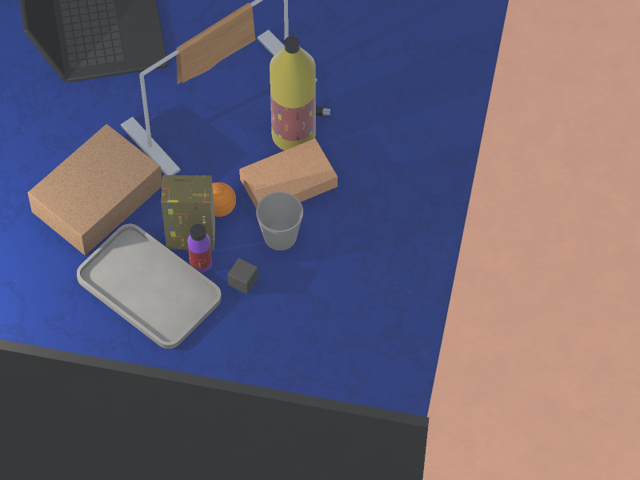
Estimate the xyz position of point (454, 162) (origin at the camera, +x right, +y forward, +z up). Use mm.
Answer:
(269, 4264, 154)

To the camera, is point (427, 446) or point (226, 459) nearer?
point (226, 459)

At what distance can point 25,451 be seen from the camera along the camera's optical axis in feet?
14.039

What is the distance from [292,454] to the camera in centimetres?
403.4

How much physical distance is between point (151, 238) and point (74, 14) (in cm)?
57.5

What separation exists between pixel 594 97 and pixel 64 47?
139.8 cm

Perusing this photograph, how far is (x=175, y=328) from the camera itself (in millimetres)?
4067

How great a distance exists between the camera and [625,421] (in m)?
4.692

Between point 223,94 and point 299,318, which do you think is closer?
point 299,318

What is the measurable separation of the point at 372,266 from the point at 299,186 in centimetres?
21.6

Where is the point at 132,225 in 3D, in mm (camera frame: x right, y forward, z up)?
(-366, 4170, 29)

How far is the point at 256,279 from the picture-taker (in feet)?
13.517

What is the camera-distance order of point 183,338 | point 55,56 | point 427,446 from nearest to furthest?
point 183,338, point 55,56, point 427,446

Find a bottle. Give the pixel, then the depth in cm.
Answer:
(199, 249), 405.9 cm

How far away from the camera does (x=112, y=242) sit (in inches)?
163.95

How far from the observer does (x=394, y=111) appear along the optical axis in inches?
170.37

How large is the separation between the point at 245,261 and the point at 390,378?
36.2 cm

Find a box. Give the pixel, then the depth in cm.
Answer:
[290,174], 420.3 cm

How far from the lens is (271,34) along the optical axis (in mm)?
4412
